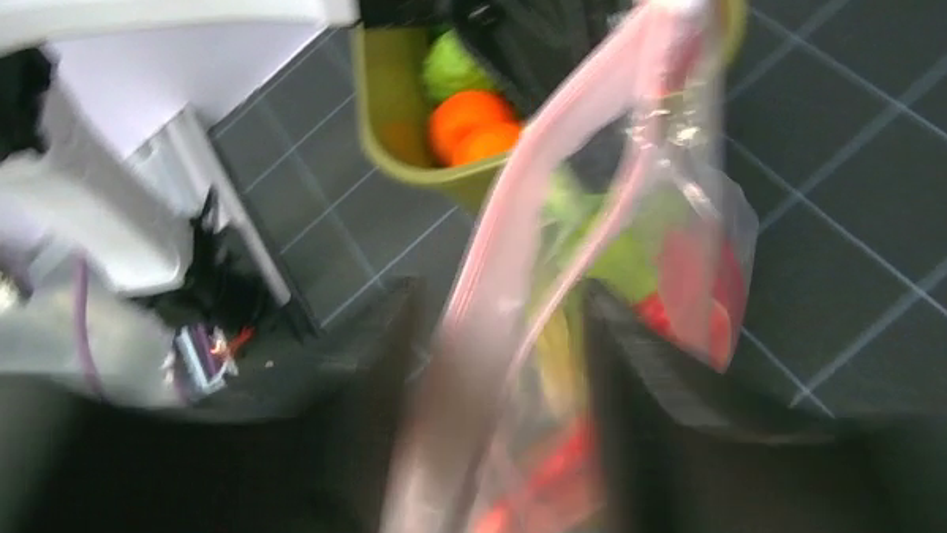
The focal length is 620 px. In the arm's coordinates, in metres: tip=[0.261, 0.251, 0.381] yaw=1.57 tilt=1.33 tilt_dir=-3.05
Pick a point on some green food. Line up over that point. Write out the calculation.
Green food: pixel (451, 71)
Spot straight below the gripper: (660, 434)
Offset right in the picture ≈ -0.142 m
Offset up in the picture ≈ 0.294 m
Picture right, in the arm's axes = (cos(yaw), sin(yaw)) = (cos(1.57), sin(1.57)) = (0.001, 1.000)
Picture up, in the arm's axes = (-sin(yaw), cos(yaw)) = (-1.000, 0.001)
Move = offset right × picture right + offset up × picture up = -0.142 × (0.001, 1.000) + 0.294 × (-1.000, 0.001) = (-0.294, -0.142) m
New position = tip + move = (0.261, 0.251) + (-0.294, -0.142) = (-0.033, 0.109) m
Length of the move = √((-0.294)² + (-0.142)²) = 0.326 m
Lined up before the move (within 0.02 m)? 0.326 ≥ 0.02, so no
